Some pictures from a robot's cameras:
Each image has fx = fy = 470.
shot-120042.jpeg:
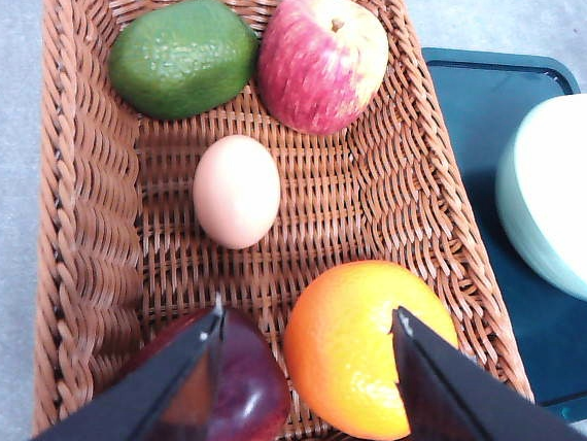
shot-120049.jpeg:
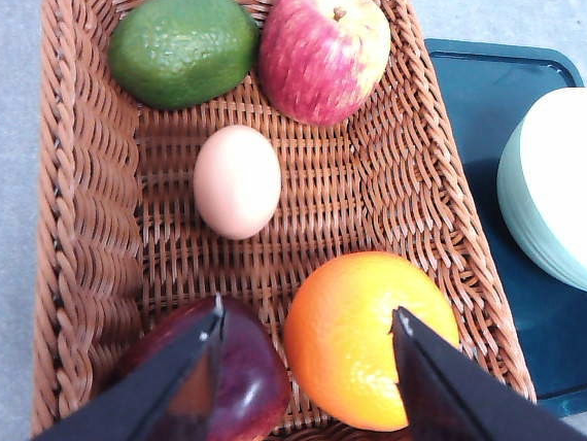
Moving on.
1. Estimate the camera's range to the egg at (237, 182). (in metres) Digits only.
0.221
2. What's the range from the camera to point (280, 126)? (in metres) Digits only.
0.288
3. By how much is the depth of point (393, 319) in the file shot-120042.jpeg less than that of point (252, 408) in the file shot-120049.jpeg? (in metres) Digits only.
0.050
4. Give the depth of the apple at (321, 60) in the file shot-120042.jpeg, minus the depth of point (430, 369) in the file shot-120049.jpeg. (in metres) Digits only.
0.138
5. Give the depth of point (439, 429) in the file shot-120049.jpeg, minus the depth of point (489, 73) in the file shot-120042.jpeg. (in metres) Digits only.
-0.280
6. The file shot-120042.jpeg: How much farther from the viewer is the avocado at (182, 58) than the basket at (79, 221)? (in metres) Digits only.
0.041
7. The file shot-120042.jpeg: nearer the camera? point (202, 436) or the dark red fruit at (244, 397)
point (202, 436)
